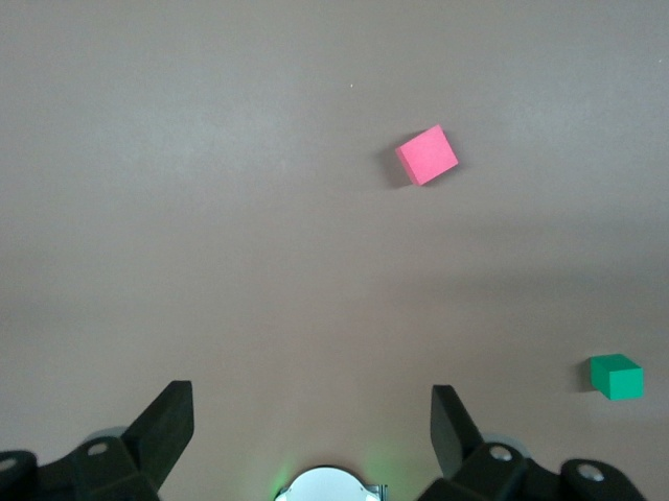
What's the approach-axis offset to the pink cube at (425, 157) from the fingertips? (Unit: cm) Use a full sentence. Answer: To be level with the pink cube at (425, 157), the gripper must still advance 39.7 cm.
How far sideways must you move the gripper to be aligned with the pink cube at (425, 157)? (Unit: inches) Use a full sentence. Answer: The TCP must translate sideways to align with the pink cube at (425, 157), by 5.1 in right.
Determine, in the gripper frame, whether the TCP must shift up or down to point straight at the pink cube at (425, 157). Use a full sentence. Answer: In the tool frame, pointing straight at the pink cube at (425, 157) requires the gripper to move up.
